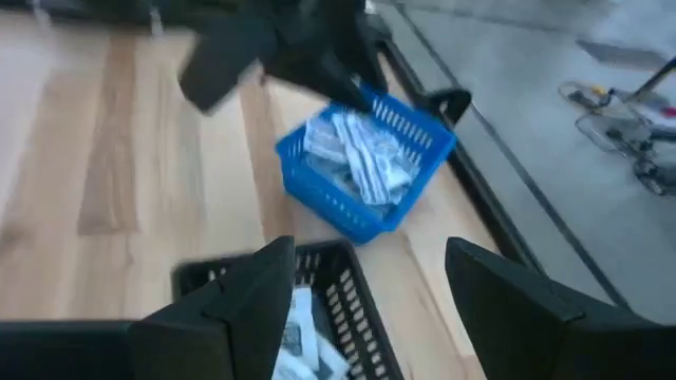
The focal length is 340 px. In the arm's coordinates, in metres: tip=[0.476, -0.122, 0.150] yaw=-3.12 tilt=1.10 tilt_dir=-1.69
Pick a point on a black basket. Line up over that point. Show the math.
Black basket: pixel (338, 285)
Where the gripper would land: (295, 363)
Offset right in the picture ≈ 0.024 m
Offset up in the picture ≈ 0.049 m
Picture right, in the arm's axes = (cos(yaw), sin(yaw)) = (cos(-3.12), sin(-3.12)) = (-1.000, -0.022)
Picture up, in the arm's axes = (-sin(yaw), cos(yaw)) = (0.022, -1.000)
Move = offset right × picture right + offset up × picture up = 0.024 × (-1.000, -0.022) + 0.049 × (0.022, -1.000) = (-0.023, -0.050) m
Target = tip + move = (0.476, -0.122) + (-0.023, -0.050) = (0.453, -0.172) m
Distance to move = √((-0.023)² + (-0.050)²) = 0.055 m
Lined up before the move (within 0.02 m)? 0.055 ≥ 0.02, so no
